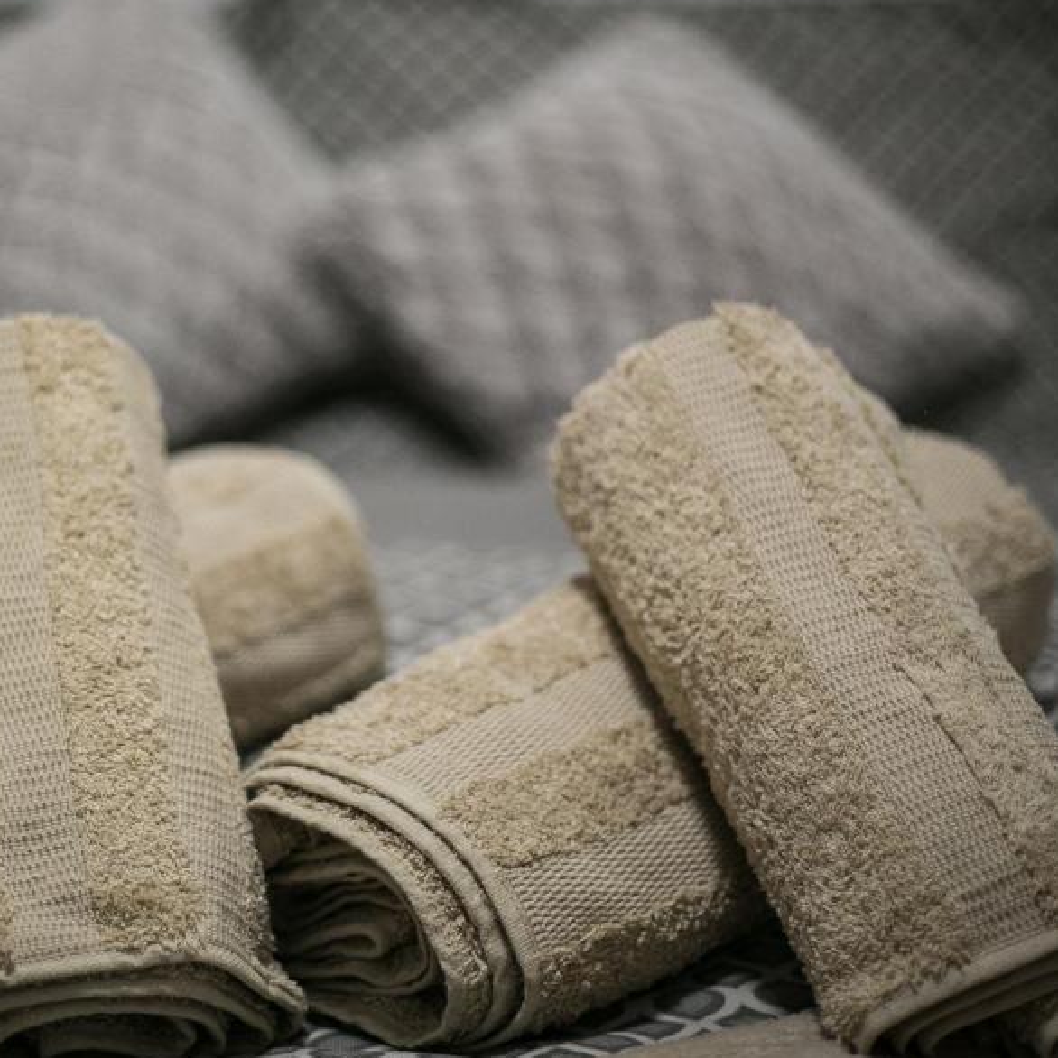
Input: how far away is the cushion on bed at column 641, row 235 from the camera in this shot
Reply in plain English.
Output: Relative to the camera, the cushion on bed at column 641, row 235 sits at a depth of 1.501m.
